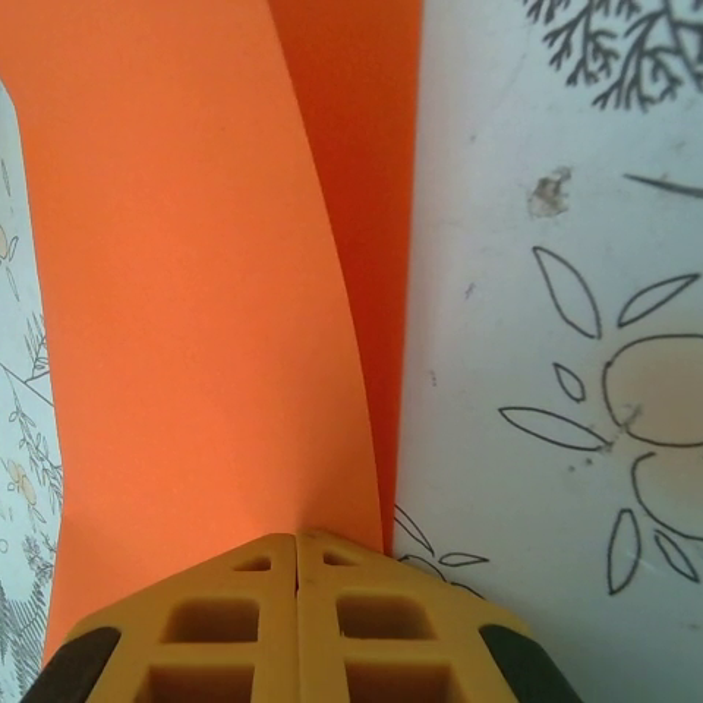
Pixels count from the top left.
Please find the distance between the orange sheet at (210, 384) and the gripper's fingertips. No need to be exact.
33 mm
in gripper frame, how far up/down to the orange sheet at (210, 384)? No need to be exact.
23 mm up
